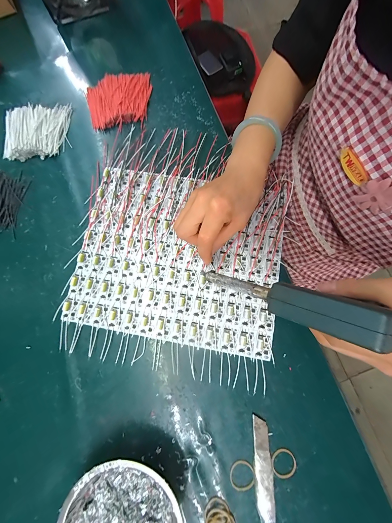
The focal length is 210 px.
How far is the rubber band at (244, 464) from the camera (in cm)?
24.7
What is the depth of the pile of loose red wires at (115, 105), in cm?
35.3
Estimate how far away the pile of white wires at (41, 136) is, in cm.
34.7
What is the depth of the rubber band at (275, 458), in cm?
24.8
